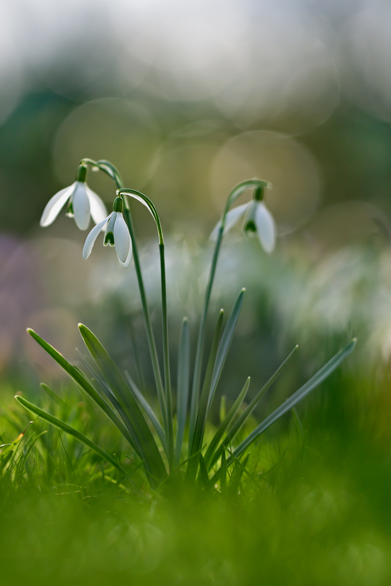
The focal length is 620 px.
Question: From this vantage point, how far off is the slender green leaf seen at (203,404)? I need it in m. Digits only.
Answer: 0.257

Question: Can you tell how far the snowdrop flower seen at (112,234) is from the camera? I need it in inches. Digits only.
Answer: 9.5

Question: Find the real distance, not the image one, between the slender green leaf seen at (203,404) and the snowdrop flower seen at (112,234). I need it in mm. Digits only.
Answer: 80

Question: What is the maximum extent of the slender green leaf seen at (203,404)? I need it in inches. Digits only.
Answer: 2.9

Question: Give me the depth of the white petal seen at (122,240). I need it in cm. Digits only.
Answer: 23.7

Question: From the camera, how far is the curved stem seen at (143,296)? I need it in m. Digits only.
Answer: 0.265

